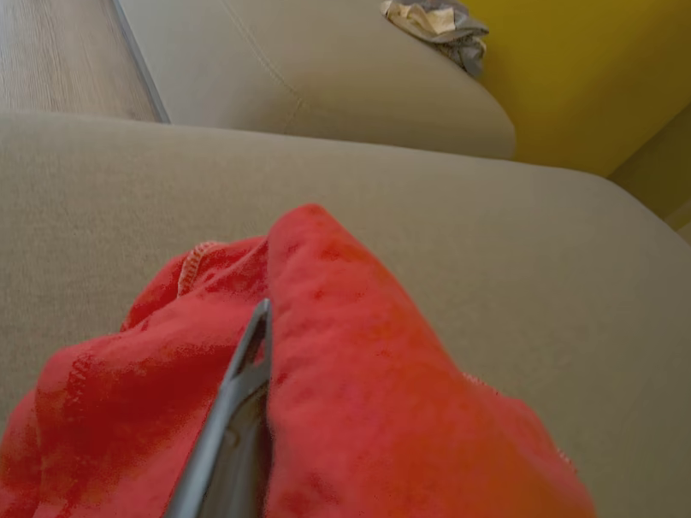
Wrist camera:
Of the crumpled cloth @ (x=438, y=20) and the spot at pixel (x=467, y=355), the more remote from the camera is the crumpled cloth @ (x=438, y=20).
Between the spot at pixel (x=652, y=2) and the spot at pixel (x=504, y=1), the greater distance from the camera belongs to the spot at pixel (x=504, y=1).
Judging by eye, the yellow cushion @ (x=549, y=46) is 77.3 cm from the camera.
The spot at pixel (x=203, y=114) appears at a camera distance of 59.7 cm.
The camera sees the spot at pixel (x=377, y=132) at a depth of 60.0 cm.
The spot at pixel (x=113, y=67) sits 98.2 cm from the camera.
The spot at pixel (x=670, y=128) is at a depth of 87.3 cm.
